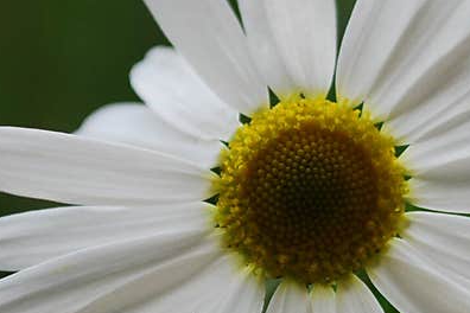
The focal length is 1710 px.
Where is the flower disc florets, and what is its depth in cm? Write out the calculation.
Position in the image: (310, 190)
Endpoints: (217, 218), (400, 166)
Apparent size = sqrt((400 - 217)**2 + (218 - 166)**2) = 190 px
True size ~ 1.2 cm
Depth = focal length * true size / apparent size = 1710 * 1.2 / 190 = 10.8 cm
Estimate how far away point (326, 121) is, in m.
0.109
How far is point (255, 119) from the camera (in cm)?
11.0
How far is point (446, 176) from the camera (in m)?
0.105
